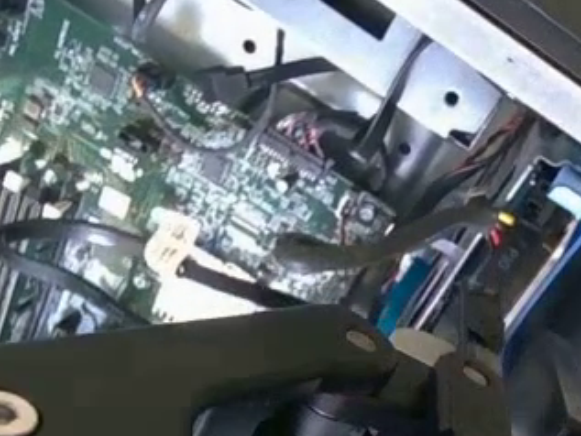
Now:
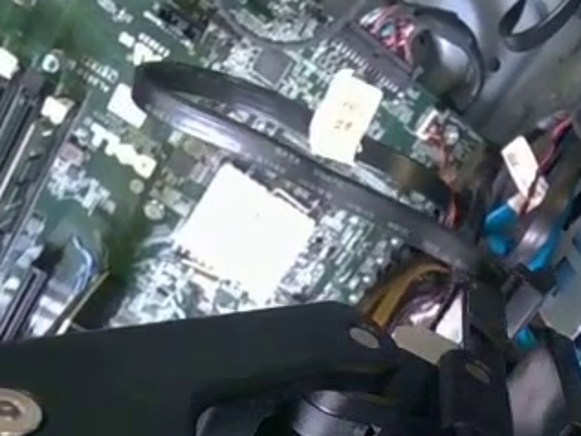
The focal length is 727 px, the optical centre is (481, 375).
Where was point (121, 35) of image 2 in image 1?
[101, 150]
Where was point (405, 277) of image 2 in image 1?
hidden
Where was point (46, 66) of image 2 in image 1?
[48, 179]
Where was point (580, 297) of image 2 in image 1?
hidden
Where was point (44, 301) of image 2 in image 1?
hidden
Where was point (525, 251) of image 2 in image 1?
hidden
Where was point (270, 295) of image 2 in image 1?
hidden
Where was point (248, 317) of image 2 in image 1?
on the gripper
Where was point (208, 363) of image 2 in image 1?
on the gripper
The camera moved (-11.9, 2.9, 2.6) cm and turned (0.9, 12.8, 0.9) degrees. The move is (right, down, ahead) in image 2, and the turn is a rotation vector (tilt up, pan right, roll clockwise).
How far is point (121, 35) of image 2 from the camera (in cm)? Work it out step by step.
Match in image 1: (101, 150)
Lens distortion: small
Without the rotation = (101, 150) rotated by (-0.9, -12.8, -0.9) degrees = (-139, 135)
Parallax in x = -139 - 121 = -260 px
Pixels from centre = -139 - 481 = -620 px
Depth = (focal length * move right - pixels from centre * move ahead) / parallax = (727 * (-11.9) - (-620) * 2.6) / (-260) = (-8651.3 - (-1612)) / (-260) = -7039.3 / (-260) = 27.1 cm
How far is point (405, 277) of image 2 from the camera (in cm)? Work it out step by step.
Match in image 1: hidden, so can't triangulate
Depth ~ 27.1 cm
